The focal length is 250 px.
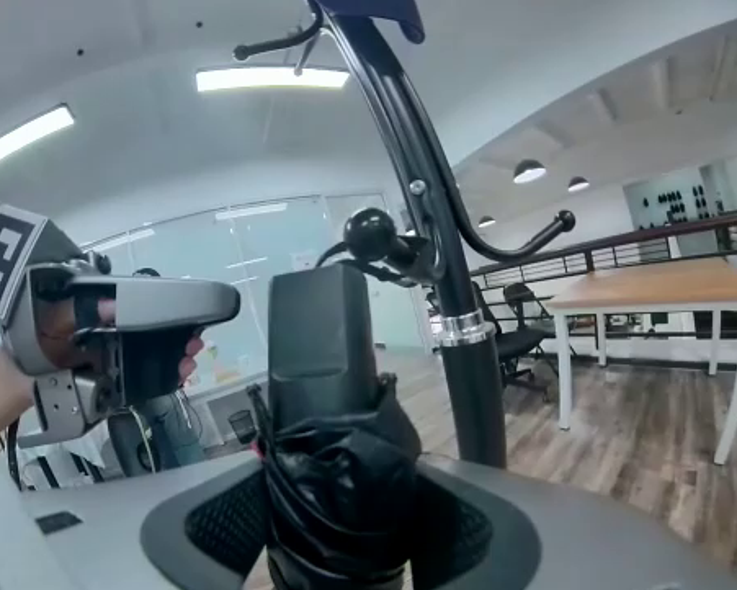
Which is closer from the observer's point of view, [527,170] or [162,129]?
[162,129]

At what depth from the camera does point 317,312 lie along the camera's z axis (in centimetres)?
9.4

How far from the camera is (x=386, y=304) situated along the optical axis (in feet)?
11.544

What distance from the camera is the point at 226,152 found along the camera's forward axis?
2424 mm

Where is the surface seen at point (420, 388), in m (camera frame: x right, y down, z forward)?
(0.538, 0.916, 2.340)

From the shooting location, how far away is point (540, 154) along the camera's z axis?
3217 mm

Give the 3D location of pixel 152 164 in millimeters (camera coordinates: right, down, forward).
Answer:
(-2315, -1556, 2012)

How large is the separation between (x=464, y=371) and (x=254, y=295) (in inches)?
100.89

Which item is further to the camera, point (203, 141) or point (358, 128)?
point (358, 128)

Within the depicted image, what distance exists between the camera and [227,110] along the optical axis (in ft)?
6.593

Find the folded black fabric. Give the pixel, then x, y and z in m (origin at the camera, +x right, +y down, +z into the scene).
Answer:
(337, 546), at (-0.009, 0.095, 0.065)

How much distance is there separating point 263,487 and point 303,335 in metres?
0.064

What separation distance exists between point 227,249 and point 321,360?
9.003 ft

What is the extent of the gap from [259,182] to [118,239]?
1674mm

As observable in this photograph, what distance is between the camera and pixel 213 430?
1.901m

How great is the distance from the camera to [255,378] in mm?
1407

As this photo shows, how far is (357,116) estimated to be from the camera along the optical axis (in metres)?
2.665

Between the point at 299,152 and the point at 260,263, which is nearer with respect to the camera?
the point at 260,263
